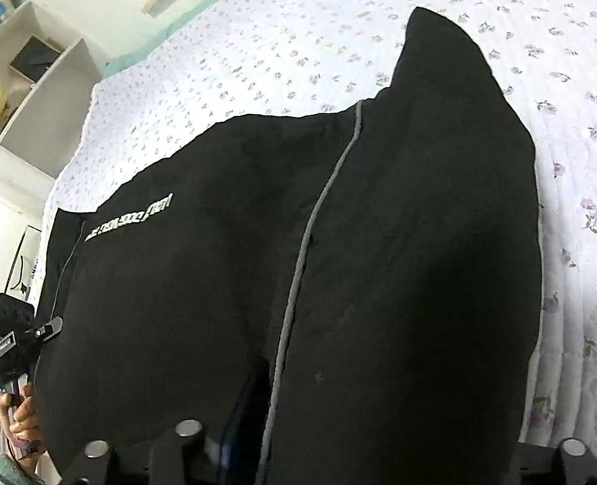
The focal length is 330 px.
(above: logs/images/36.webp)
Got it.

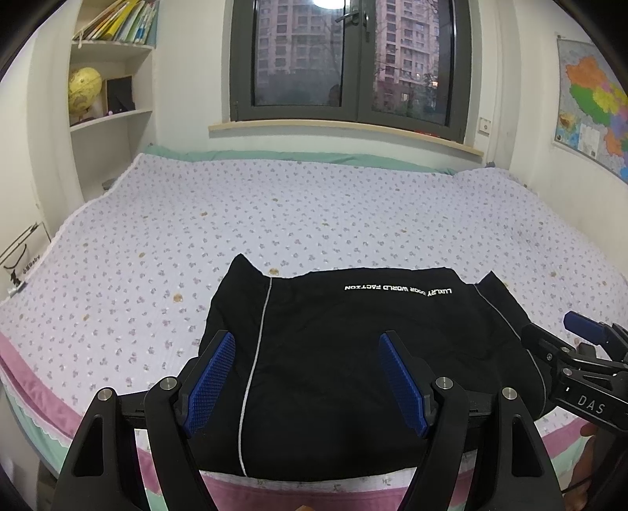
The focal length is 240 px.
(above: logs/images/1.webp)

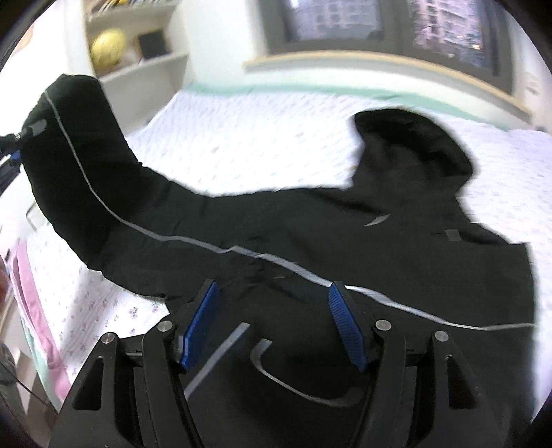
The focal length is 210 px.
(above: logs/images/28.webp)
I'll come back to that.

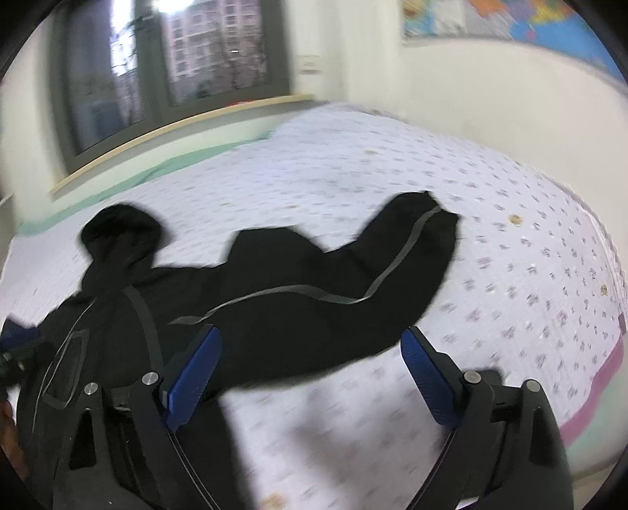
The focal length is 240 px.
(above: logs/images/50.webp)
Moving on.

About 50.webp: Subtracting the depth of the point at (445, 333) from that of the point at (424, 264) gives 50 millimetres.
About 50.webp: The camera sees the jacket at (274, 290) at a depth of 316 millimetres.
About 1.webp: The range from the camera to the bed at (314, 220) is 657 millimetres.
